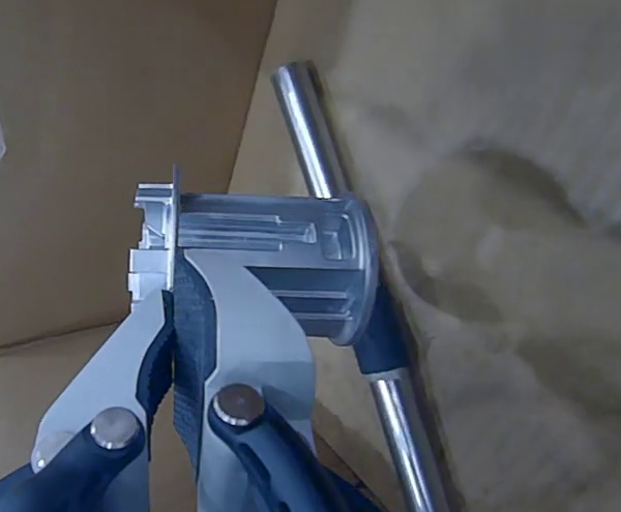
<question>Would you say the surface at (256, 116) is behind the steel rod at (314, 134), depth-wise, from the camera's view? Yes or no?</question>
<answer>yes</answer>
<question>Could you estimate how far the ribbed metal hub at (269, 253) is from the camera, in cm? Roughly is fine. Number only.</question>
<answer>14</answer>
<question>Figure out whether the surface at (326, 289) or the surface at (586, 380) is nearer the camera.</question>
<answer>surface at (326, 289)</answer>
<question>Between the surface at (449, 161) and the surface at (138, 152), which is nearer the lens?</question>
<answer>surface at (449, 161)</answer>
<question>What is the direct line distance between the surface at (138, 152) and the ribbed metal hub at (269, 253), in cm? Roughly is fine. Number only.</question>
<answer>13</answer>
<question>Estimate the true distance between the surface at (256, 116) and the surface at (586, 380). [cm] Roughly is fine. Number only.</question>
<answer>18</answer>
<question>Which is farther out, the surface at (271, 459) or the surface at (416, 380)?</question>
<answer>surface at (416, 380)</answer>
